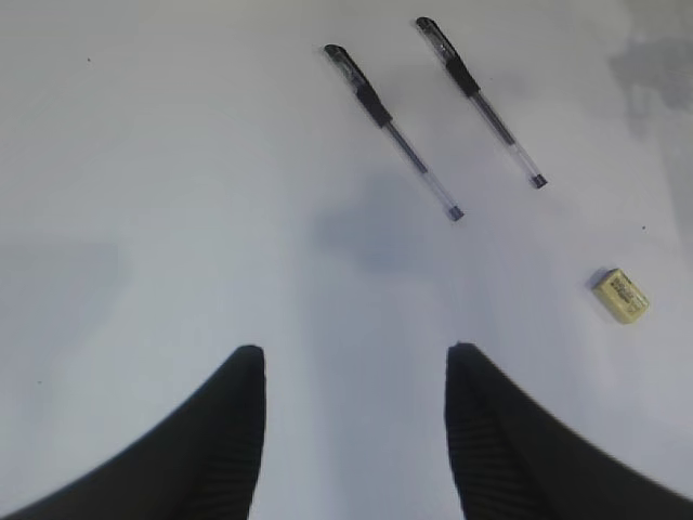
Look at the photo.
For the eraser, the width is 2cm.
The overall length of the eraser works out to 3cm.
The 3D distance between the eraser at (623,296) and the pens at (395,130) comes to 19cm.
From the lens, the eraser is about 37cm away.
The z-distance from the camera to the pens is 37cm.
